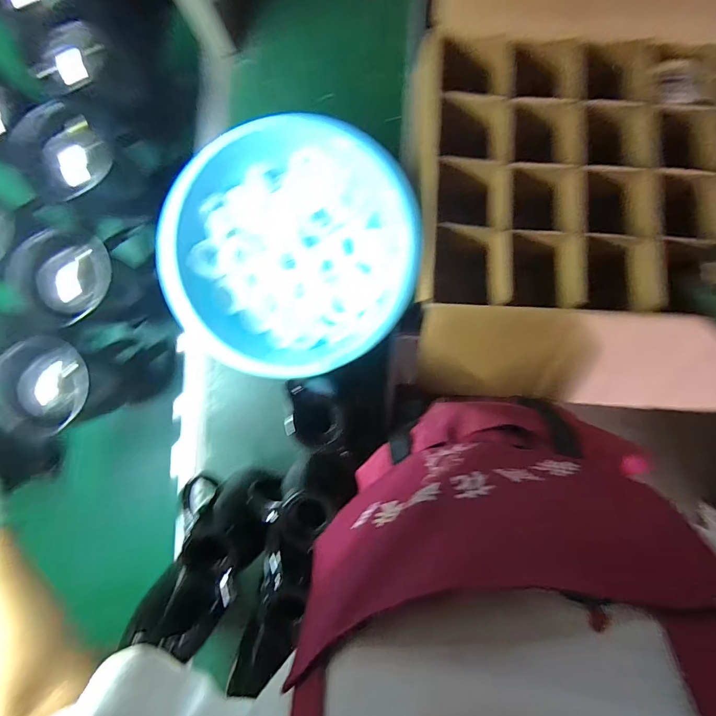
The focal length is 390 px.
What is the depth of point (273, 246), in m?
0.55
